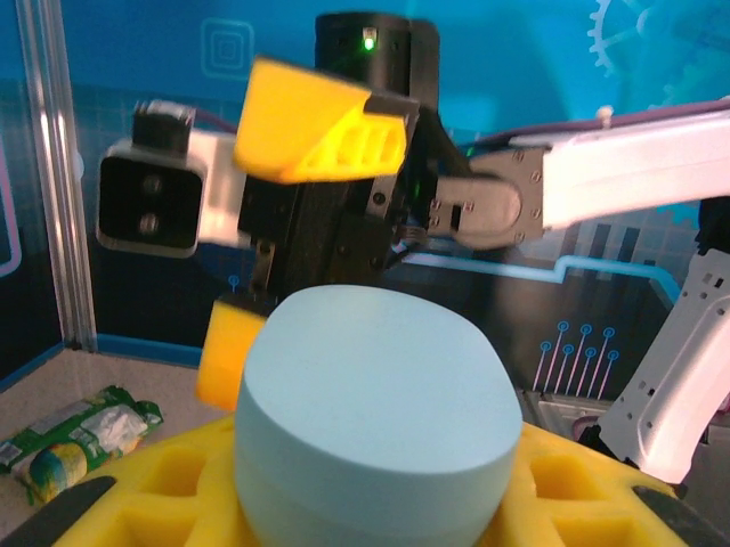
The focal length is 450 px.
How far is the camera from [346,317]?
7.3 cm

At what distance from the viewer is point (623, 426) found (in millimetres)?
390

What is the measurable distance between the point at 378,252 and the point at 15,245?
26.67 inches

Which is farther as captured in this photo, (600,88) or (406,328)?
(600,88)

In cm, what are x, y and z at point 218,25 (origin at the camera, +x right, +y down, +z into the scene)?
(-20.0, -33.9, 60.2)

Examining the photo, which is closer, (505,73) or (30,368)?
(505,73)

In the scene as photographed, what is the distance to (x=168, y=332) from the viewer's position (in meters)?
0.77

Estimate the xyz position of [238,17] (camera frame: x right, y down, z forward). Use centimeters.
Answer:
(-17.1, -34.7, 59.7)

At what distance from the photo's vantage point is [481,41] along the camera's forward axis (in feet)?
1.92

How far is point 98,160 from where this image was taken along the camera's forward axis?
2.223 ft

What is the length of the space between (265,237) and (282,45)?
50.9 cm

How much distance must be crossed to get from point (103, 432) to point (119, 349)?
29.1cm

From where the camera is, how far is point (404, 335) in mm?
71

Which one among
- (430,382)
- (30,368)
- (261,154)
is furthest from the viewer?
(30,368)

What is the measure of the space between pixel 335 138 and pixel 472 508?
0.10 metres

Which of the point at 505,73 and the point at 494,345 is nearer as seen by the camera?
the point at 505,73

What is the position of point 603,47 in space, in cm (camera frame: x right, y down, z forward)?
(31.4, -29.6, 57.7)

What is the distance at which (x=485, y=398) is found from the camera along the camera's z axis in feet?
0.20

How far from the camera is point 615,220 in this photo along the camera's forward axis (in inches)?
25.24

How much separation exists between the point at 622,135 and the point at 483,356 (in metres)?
0.26

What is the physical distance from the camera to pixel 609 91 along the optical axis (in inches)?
23.36

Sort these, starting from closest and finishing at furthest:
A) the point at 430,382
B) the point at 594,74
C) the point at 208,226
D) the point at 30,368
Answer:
the point at 430,382 < the point at 208,226 < the point at 594,74 < the point at 30,368

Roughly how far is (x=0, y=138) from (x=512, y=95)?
692mm
